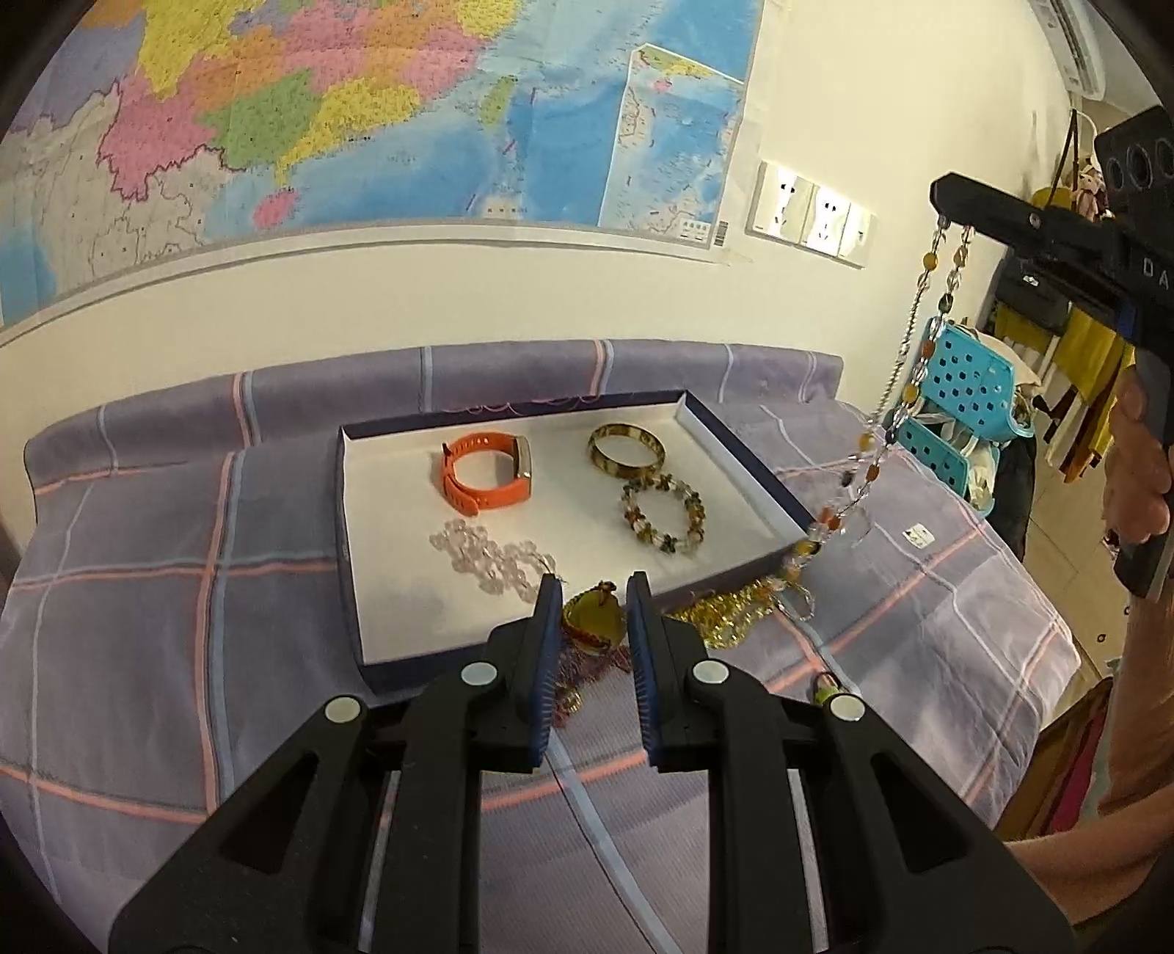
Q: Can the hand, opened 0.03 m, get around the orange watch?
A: no
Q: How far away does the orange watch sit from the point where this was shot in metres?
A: 0.271 m
